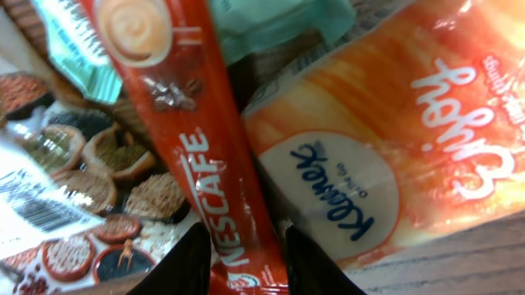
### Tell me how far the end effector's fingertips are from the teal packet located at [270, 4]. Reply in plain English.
The teal packet located at [270, 4] is located 7.0 cm from the end effector's fingertips.

